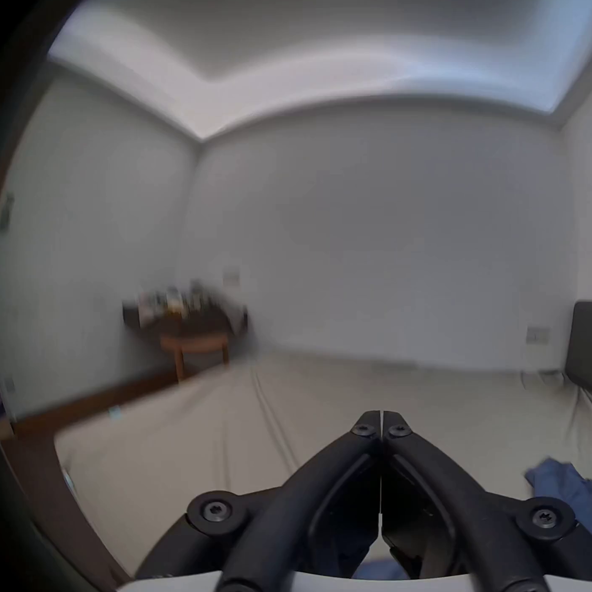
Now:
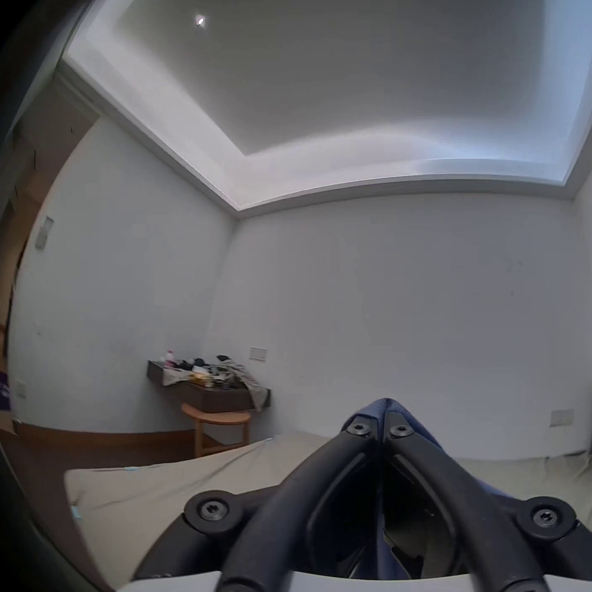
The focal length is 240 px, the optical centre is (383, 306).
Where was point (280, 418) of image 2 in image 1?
[257, 335]
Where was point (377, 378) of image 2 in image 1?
[353, 290]
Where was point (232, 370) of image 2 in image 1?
[206, 296]
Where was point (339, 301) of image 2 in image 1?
[311, 214]
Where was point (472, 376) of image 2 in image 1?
[448, 288]
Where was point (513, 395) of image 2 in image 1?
[489, 309]
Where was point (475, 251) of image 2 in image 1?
[454, 164]
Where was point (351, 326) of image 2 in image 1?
[324, 239]
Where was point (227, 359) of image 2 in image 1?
[200, 283]
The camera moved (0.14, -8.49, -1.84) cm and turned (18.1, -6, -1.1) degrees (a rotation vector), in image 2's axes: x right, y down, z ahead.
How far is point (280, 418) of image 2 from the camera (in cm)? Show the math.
Same point in image 1: (257, 335)
Lens distortion: too large to triangulate
Depth ~ 153.9 cm
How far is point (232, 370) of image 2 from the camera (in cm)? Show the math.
Same point in image 1: (206, 296)
Lens distortion: too large to triangulate
Depth ~ 143.9 cm
